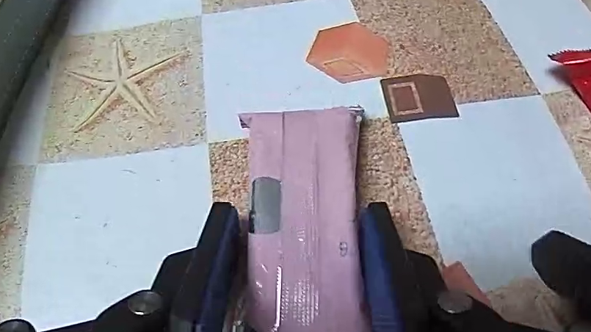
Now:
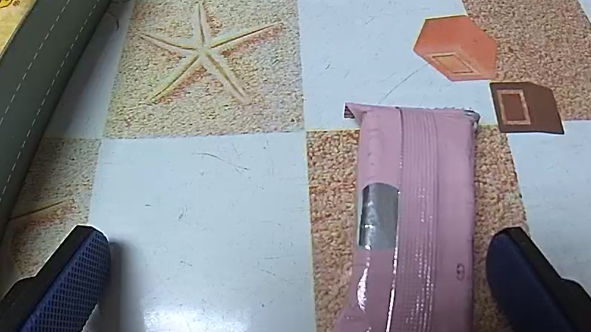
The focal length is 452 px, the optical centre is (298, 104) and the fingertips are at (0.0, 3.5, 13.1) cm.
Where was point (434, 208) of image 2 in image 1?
[315, 195]
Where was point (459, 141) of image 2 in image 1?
[339, 134]
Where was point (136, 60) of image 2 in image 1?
[64, 95]
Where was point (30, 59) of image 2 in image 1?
out of view
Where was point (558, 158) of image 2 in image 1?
[454, 139]
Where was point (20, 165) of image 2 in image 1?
out of view
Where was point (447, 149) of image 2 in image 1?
[327, 142]
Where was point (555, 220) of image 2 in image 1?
[453, 197]
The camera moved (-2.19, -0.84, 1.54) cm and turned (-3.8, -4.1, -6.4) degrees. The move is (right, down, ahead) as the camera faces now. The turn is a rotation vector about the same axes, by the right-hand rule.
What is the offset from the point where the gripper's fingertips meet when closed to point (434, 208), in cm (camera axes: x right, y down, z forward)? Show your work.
In image 1: (315, 195)
Lens distortion: small
Without the rotation = (315, 195) rotated by (3.8, 4.1, 6.4) degrees = (339, 168)
Shift in x = 339 - 434 = -95 px
Pixels from centre = 339 - 298 = 41 px
Depth = (focal length * move right - pixels from centre * move ahead) / shift = (452 * (-2.19) - 41 * 1.54) / (-95) = (-989.88 - 63.14) / (-95) = -1053.02 / (-95) = 11.1 cm
Right of the camera ≈ 3.5 cm
Down from the camera ≈ 2.7 cm
Offset = (right, down, depth) - fingertips = (3.5, 2.7, 11.1) - (0.0, 3.5, 13.1) = (3.5, -0.8, -2.0) cm
Between the fingers? maybe
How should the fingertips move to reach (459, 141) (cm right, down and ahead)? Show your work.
In image 1: (339, 134)
Lens distortion: too large to triangulate
Depth ≈ 11.3 cm
Right of the camera ≈ 4.2 cm
Down from the camera ≈ 1.0 cm
Offset = (right, down, depth) - fingertips = (4.2, 1.0, 11.3) - (0.0, 3.5, 13.1) = (4.2, -2.5, -1.8) cm
Between the fingers? no
